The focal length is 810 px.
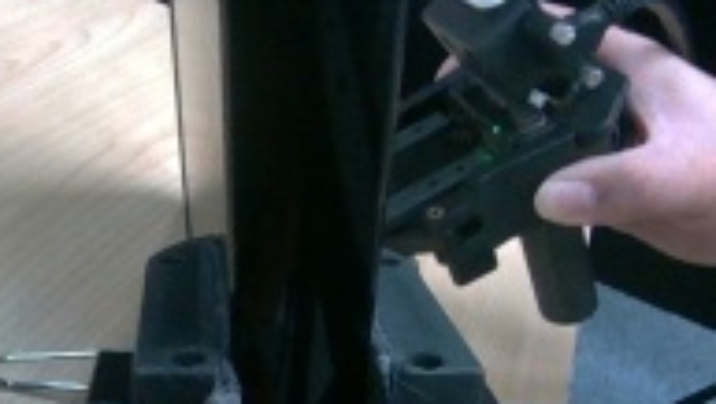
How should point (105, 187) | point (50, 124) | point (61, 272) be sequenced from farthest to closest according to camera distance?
point (50, 124) → point (105, 187) → point (61, 272)

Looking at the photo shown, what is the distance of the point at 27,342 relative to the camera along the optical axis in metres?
0.276

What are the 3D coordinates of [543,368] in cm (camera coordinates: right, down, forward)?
(8.1, 7.6, 38.0)

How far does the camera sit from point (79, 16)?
21.63 inches

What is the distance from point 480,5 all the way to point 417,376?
194 millimetres

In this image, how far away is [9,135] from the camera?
390 mm

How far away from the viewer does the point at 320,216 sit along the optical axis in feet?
0.232

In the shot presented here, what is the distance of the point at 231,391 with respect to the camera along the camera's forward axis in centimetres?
7.7

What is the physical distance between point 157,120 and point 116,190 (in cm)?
8.7

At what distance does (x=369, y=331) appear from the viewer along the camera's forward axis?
0.253 feet

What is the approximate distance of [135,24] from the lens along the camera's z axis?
568mm

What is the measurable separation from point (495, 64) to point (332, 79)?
20.2 cm

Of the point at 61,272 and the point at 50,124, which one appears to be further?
the point at 50,124

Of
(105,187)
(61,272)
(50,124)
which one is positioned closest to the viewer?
(61,272)

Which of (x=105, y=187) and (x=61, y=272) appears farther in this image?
(x=105, y=187)

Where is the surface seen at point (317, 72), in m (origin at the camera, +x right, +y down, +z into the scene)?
(-0.003, -0.010, 0.065)

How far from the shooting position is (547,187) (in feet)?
0.885

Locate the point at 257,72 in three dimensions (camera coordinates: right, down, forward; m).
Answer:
(-0.008, -0.010, 0.066)

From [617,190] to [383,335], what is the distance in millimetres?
200

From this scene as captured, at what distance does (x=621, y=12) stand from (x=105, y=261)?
0.211 metres

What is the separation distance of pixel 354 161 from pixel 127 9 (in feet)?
1.866

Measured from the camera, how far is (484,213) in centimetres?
27.3
